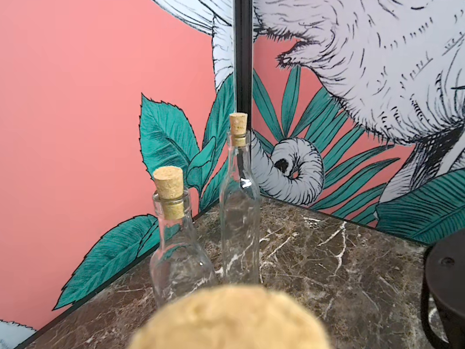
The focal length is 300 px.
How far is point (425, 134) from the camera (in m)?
0.595
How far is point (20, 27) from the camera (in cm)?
36.7
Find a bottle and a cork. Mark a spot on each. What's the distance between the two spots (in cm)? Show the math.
Bottle: at (238, 192), depth ≈ 38.7 cm
Cork: at (167, 175), depth ≈ 22.8 cm
Gap across the image ≈ 4.9 cm
Depth gap = 38.7 − 22.8 = 15.9 cm
Total distance = √(gap across the image² + depth gap²) = √(4.9² + 15.9²) = 16.6 cm
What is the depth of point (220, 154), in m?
0.781
